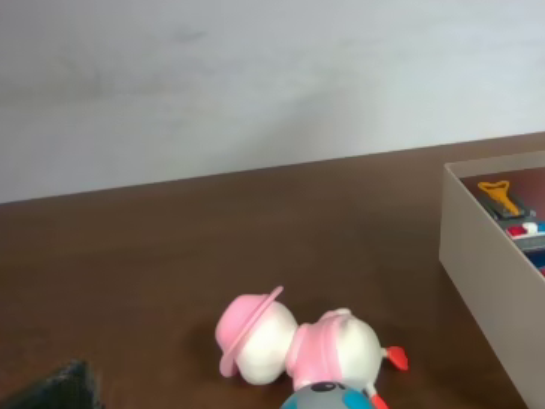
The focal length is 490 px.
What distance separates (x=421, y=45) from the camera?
58.0 cm

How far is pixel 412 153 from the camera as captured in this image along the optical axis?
62.7cm

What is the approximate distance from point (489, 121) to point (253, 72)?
32.2 cm

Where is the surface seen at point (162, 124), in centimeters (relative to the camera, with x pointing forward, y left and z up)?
(60.8, 13.0, 9.6)

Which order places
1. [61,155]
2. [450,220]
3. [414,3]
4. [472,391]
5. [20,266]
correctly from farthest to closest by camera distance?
[61,155]
[414,3]
[20,266]
[450,220]
[472,391]

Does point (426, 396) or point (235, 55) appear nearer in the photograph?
point (426, 396)

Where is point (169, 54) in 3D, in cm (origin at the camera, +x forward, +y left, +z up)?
(57.1, 11.4, 17.0)

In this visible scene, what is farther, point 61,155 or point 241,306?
point 61,155

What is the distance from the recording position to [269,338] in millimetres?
297

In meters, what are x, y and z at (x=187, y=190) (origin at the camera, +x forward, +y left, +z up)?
(0.609, 0.101, 0.017)

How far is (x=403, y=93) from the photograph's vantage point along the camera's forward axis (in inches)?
23.87

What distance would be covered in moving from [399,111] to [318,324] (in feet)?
1.29

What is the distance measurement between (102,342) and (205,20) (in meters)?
0.36

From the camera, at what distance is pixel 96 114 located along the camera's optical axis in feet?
1.96

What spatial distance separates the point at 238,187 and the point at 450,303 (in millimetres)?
311

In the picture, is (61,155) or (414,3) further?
(61,155)

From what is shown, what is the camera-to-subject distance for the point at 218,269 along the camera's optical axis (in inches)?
17.62

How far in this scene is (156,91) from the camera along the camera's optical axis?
590mm

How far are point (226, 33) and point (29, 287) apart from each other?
0.33 meters

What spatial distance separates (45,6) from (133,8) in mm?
88

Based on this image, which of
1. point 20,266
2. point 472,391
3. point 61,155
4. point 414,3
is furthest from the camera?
point 61,155

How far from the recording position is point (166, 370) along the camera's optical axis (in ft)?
1.13

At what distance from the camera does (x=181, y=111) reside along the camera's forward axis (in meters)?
0.60
